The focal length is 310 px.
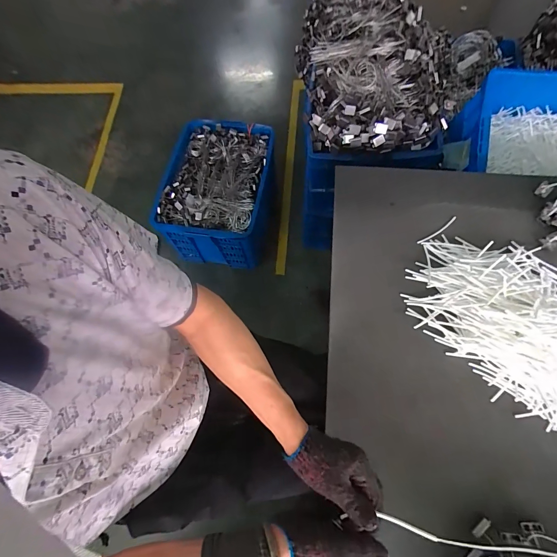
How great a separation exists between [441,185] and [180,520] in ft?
2.832

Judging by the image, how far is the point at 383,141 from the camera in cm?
91.8

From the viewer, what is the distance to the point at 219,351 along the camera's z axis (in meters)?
0.437

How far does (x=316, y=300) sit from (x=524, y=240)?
2.936 feet

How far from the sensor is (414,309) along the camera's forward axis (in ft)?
2.098

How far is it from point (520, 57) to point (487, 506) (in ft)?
6.576

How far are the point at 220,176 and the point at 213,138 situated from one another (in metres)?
0.172

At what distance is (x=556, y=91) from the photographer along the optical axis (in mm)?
989

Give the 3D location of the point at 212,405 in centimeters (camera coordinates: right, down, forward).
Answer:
(-12.5, 23.9, 57.8)

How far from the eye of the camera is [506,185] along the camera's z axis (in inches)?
29.98

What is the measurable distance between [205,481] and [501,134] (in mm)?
1285

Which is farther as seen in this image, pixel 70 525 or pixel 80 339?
pixel 70 525

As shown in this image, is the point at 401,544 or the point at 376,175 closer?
the point at 401,544

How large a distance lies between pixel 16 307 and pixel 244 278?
1.389m

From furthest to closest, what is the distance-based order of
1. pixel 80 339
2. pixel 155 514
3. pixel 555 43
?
pixel 555 43, pixel 155 514, pixel 80 339

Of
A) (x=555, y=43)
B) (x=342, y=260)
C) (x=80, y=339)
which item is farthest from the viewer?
(x=555, y=43)

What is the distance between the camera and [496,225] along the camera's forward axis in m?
0.713

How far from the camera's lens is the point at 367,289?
690 millimetres

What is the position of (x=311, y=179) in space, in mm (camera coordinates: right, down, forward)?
(119, -358, 1109)

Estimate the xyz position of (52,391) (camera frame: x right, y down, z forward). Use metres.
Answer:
(-0.170, 0.085, 0.231)

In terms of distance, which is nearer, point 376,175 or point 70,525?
point 70,525

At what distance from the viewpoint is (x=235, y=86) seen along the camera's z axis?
213.0cm

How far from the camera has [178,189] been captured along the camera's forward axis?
52.59 inches
